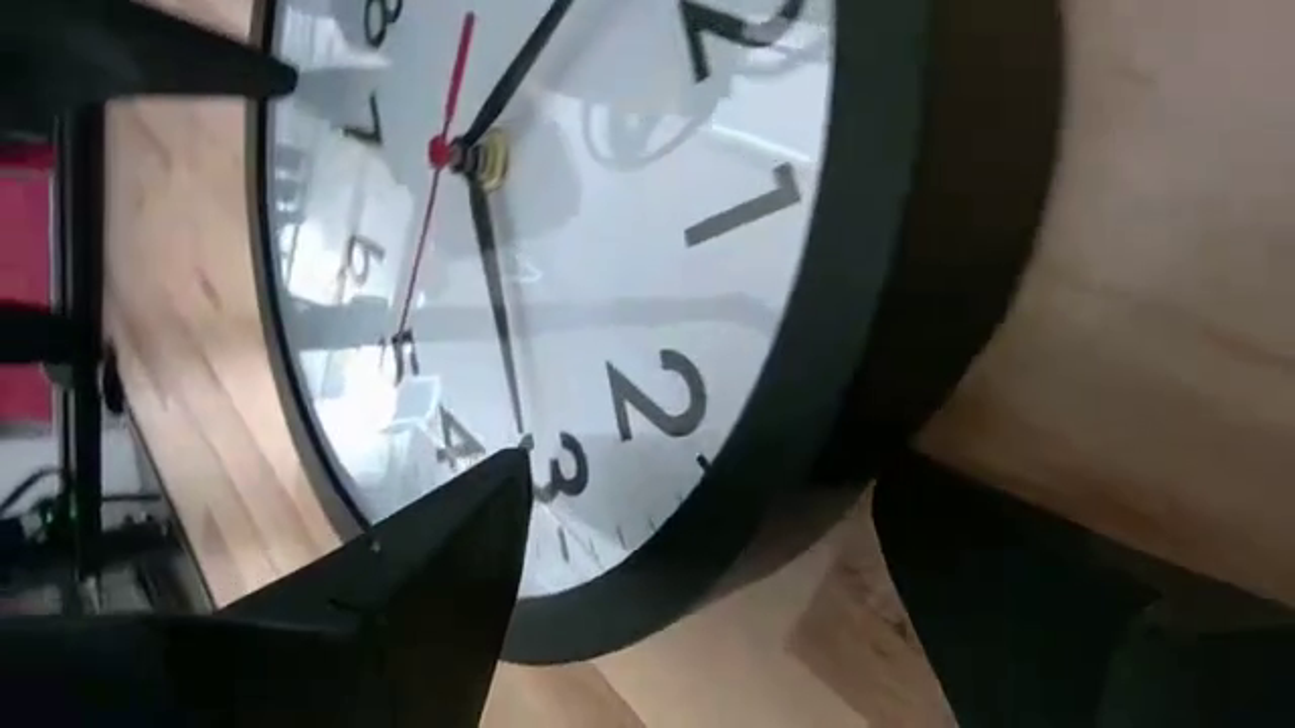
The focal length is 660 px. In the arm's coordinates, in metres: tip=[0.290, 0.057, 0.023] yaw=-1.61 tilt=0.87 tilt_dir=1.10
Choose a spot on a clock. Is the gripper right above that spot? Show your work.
Clock: at (587, 191)
Going straight down, the gripper lands at: (706, 476)
Offset right in the image ~ -0.032 m
Offset up in the image ~ 0.052 m
Image right, in the arm's axes = (cos(yaw), sin(yaw)) = (cos(-1.61), sin(-1.61)) = (-0.039, -0.999)
Image up, in the arm's axes = (-sin(yaw), cos(yaw)) = (0.999, -0.039)
Move = offset right * image right + offset up * image up = -0.032 * (-0.039, -0.999) + 0.052 * (0.999, -0.039) = (0.053, 0.030) m
New position = tip + move = (0.290, 0.057) + (0.053, 0.030) = (0.343, 0.087) m
Length of the move = sqrt(0.053**2 + 0.030**2) = 0.061 m
Lined up (within 0.02 m)? 0.061 >= 0.02, so no
